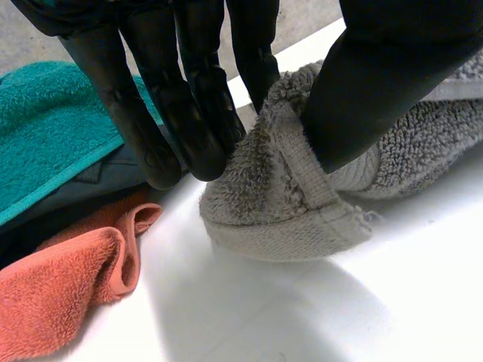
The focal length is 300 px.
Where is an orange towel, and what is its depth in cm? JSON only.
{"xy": [60, 286], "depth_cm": 17.1}
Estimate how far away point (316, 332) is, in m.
0.126
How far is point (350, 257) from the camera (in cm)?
14.7
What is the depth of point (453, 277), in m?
0.120
